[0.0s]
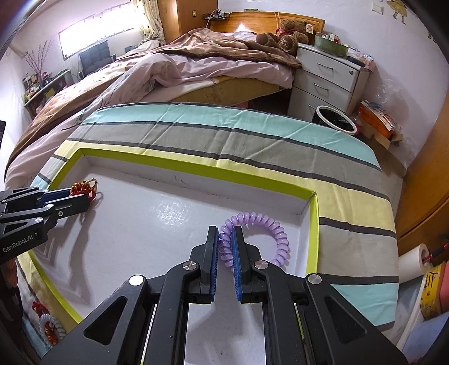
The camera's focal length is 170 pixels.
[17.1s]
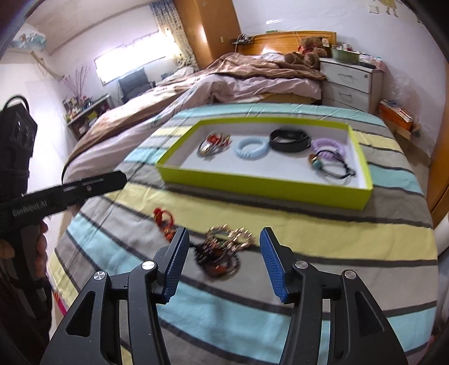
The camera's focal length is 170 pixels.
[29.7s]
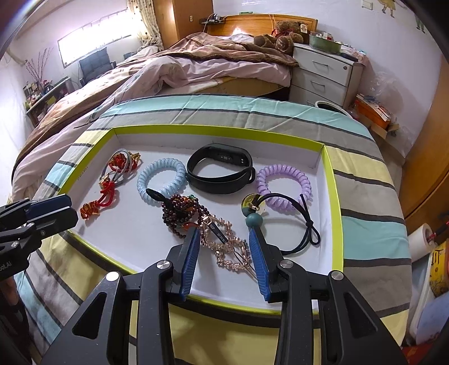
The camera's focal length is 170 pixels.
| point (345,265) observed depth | 4.2 in. |
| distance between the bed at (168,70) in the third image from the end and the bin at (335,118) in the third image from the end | 34.3 in. |
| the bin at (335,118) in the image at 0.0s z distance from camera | 29.6 in. |
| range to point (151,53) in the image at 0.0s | 47.8 in. |
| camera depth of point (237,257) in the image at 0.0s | 3.3 in. |
